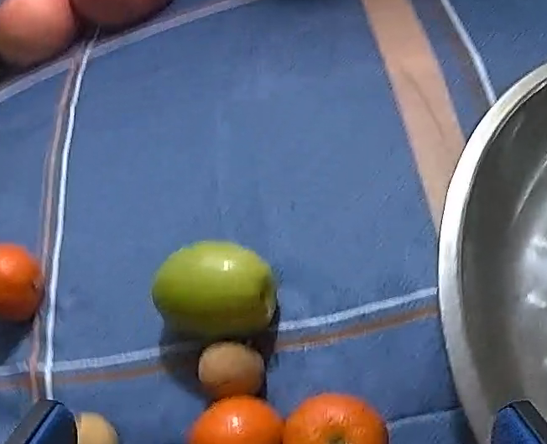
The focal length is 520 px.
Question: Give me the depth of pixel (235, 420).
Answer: 165 mm

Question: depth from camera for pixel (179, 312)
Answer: 194 mm

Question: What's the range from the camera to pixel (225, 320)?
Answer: 190 mm

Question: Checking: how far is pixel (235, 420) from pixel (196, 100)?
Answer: 181 mm

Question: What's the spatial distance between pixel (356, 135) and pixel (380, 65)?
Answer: 47 mm

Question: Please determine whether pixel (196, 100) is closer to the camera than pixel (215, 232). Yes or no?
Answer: no

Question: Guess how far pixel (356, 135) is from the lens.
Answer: 237 mm

